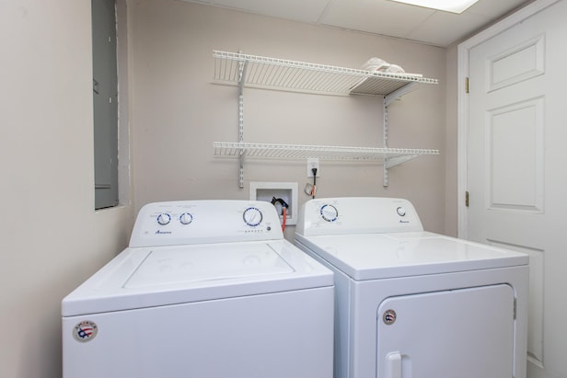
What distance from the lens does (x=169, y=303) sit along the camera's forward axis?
0.63m

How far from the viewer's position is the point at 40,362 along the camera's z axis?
672 millimetres

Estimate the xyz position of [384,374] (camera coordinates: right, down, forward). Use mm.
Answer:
(313, 576, 794)

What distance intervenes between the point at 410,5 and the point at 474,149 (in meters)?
0.98

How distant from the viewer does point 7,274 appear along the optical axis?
0.55 metres

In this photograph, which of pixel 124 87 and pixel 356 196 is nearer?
pixel 124 87

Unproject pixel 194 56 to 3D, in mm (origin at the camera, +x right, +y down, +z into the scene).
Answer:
(-500, -749, 1473)

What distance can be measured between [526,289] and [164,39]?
6.63 feet

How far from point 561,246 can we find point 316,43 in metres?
1.74

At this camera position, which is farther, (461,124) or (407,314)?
(461,124)

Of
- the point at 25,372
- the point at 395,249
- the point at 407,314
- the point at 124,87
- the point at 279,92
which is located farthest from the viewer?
the point at 279,92

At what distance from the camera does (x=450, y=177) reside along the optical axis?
1.87 metres

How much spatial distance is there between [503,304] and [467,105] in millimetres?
1369

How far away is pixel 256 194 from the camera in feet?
5.18

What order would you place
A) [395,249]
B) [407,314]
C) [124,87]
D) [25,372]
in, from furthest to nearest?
1. [124,87]
2. [395,249]
3. [407,314]
4. [25,372]

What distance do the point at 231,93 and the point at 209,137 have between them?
0.29 m

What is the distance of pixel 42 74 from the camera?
0.69 meters

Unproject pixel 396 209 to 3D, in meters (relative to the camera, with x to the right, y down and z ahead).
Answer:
(0.65, 0.12, 1.48)

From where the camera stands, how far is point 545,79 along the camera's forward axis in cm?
132

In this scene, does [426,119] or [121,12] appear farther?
[426,119]

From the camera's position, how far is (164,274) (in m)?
0.75

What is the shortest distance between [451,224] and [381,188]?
61 cm

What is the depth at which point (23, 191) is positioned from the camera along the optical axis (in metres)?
0.61
